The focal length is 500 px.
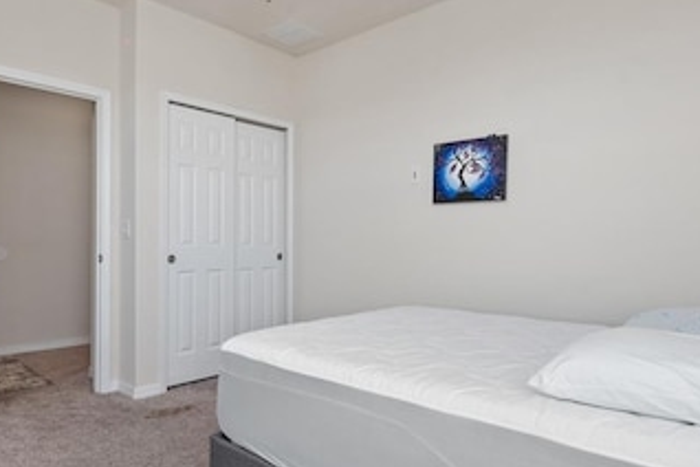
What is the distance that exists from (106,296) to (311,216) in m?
1.70

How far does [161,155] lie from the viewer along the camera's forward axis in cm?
343

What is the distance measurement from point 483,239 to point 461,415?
83.1 inches

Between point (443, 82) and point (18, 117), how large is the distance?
398cm

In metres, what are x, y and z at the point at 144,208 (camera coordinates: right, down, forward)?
(-1.42, -0.17, 3.34)

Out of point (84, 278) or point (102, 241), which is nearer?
point (102, 241)

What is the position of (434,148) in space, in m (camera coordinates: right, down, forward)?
(0.55, -0.57, 3.43)

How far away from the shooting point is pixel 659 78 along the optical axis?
8.56 feet

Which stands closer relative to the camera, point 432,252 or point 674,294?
point 674,294

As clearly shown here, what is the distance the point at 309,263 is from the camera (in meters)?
4.23

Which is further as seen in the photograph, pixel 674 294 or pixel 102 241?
pixel 102 241

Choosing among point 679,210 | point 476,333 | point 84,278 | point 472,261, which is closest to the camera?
point 476,333

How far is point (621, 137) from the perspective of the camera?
2711mm

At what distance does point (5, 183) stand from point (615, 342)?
5.18 metres

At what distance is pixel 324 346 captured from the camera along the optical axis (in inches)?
66.4

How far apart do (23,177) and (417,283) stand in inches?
154

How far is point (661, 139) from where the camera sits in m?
2.60

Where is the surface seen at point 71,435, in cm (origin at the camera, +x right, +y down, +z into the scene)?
(-149, 107, 257)

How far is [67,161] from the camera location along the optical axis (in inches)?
194

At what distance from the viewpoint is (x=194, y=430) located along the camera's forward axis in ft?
8.85

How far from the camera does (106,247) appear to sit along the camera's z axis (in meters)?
3.38

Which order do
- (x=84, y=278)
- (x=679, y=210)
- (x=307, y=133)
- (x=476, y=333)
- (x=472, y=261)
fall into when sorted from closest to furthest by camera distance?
(x=476, y=333) → (x=679, y=210) → (x=472, y=261) → (x=307, y=133) → (x=84, y=278)

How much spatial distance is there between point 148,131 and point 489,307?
8.32 feet
